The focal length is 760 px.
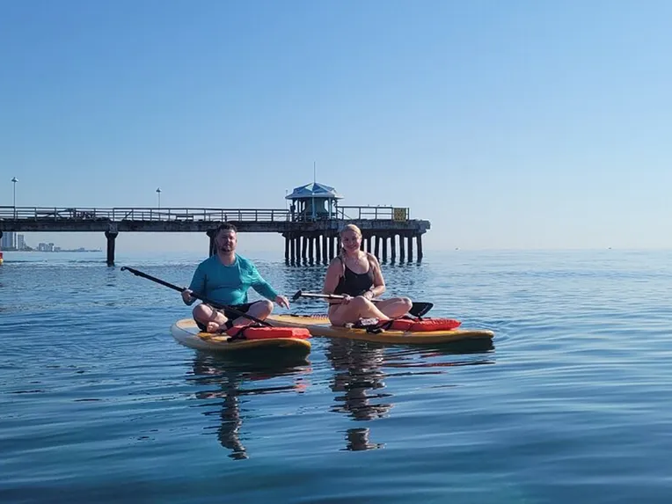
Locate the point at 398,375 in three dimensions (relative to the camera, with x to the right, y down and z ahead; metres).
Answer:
(0.60, 1.20, 7.38)

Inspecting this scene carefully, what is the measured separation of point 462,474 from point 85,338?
327 inches

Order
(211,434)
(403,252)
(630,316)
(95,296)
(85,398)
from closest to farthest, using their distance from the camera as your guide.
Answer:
(211,434), (85,398), (630,316), (95,296), (403,252)

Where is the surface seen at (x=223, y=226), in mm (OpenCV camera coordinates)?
(-1367, -311, 9261)

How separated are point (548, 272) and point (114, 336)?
30937 millimetres

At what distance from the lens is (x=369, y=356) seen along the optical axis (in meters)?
8.69

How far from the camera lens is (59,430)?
17.0 feet

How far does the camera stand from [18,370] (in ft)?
26.2

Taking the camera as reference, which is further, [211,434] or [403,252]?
[403,252]

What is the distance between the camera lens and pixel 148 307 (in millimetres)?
17072

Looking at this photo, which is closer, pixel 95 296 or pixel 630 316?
pixel 630 316

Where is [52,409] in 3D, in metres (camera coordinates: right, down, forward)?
(-2.21, 1.23, 5.92)

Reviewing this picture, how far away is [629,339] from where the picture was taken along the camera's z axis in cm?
1021

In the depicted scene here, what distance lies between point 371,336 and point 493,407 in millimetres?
4028

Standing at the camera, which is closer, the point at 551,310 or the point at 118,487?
the point at 118,487

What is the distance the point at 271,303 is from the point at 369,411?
4.04 metres

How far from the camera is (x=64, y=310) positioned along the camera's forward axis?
634 inches

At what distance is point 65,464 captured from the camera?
14.2ft

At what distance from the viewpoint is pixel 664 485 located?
12.5 feet

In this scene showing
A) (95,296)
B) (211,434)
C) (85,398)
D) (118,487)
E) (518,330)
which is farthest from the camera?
(95,296)

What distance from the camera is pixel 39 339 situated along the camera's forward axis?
11018mm

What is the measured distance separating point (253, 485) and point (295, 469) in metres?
0.33

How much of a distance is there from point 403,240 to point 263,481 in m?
43.9
